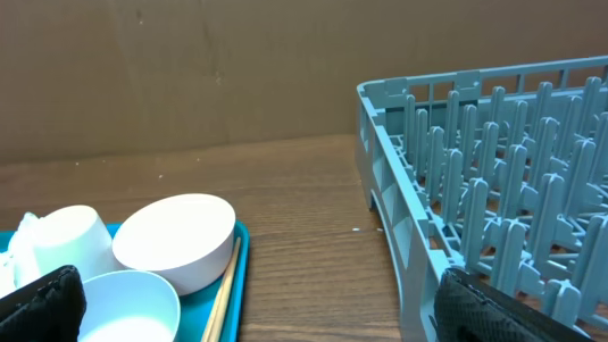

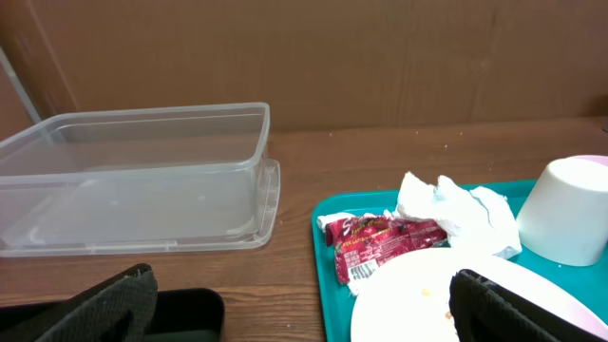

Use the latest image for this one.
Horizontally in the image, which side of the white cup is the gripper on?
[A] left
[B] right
[A] left
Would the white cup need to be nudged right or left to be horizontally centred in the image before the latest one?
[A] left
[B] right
[B] right
